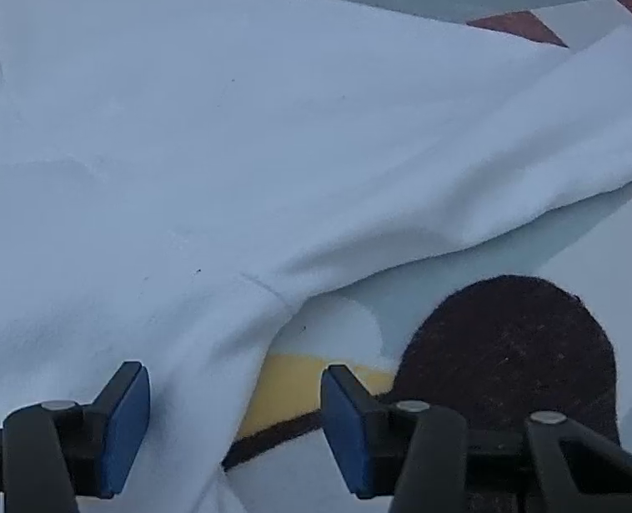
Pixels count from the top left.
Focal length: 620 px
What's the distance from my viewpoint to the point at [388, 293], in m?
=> 0.211
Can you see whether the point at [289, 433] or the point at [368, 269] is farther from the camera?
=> point at [368, 269]
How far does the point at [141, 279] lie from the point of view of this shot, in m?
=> 0.171
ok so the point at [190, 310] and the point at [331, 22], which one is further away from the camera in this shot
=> point at [331, 22]
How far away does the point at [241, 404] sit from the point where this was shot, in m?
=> 0.162
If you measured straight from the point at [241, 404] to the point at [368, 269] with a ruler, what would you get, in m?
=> 0.067
